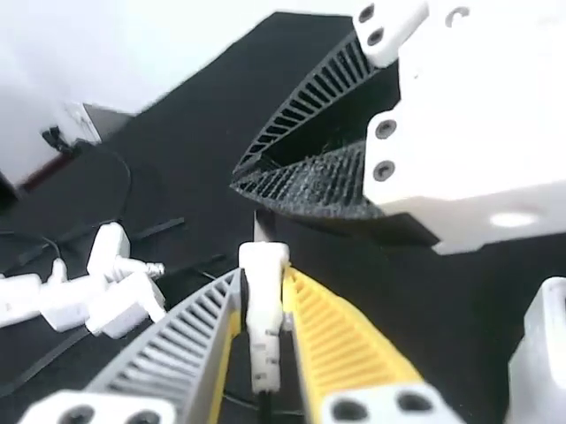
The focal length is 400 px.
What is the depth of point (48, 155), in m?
1.352
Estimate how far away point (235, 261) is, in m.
0.350
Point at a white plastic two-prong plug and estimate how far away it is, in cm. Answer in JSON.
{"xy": [263, 261], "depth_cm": 11.6}
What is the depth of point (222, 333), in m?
0.100
